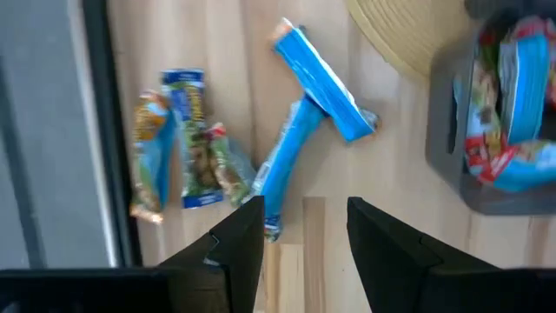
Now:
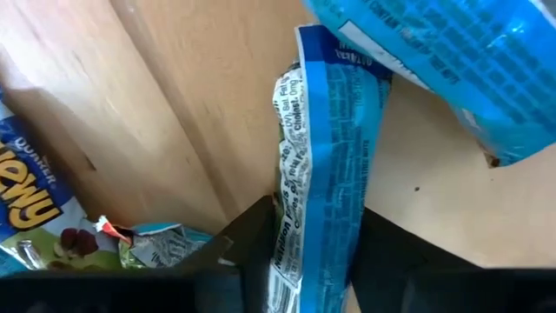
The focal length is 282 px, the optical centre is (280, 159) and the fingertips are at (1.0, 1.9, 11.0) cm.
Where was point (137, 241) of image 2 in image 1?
[226, 138]
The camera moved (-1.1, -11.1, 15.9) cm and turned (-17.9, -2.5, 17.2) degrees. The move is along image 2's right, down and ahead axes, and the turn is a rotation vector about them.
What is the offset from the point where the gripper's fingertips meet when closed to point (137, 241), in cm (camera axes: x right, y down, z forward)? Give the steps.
Match in image 1: (226, 138)
Lens distortion: small
With the camera's turn undone = (226, 138) rotated by (17.9, 2.5, -17.2) degrees = (218, 63)
Parallax in y = 63 - 241 = -178 px
Pixels from centre = 63 - 159 = -96 px
Depth = (focal length · move down - pixels from centre · move ahead) / parallax = (282 · (-11.1) - (-96) · 15.9) / (-178) = (-3130.2 - (-1526.4)) / (-178) = -1603.8 / (-178) = 9.0 cm
Right of the camera = (x - centre x) · depth / focal length = (137 - 280) · 9.0 / 282 = -4.6 cm
Down from the camera = (y - centre y) · depth / focal length = (241 - 159) · 9.0 / 282 = 2.6 cm
From the fingertips = (right, down, depth) - fingertips = (-4.6, 2.6, 9.0) - (1.0, 1.9, 11.0) = (-5.6, 0.7, -2.0) cm
If I closed now, would that point be between the fingertips? no
